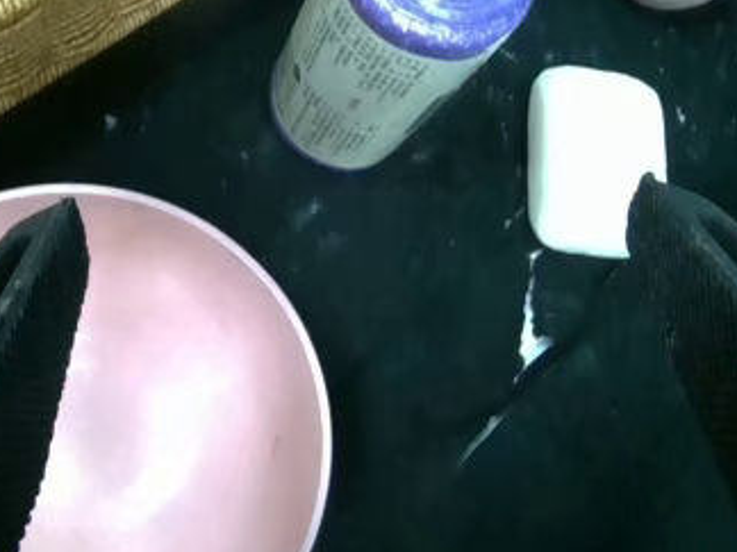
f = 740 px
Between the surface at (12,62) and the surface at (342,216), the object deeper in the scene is the surface at (342,216).
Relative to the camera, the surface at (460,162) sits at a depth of 337 mm.
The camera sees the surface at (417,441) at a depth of 305 mm.
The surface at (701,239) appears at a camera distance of 106 mm.
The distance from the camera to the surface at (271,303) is 229 mm.
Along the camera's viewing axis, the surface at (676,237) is 111 mm out.
